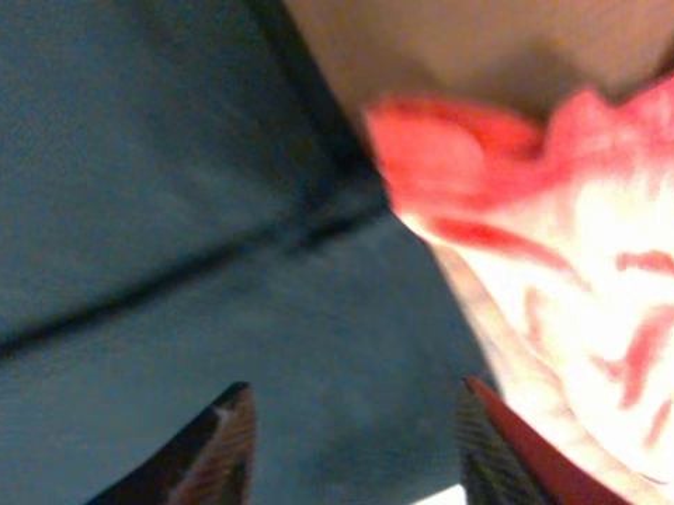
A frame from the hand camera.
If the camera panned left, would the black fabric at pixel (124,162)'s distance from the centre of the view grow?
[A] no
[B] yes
A
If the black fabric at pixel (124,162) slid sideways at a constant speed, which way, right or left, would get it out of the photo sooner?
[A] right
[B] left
B
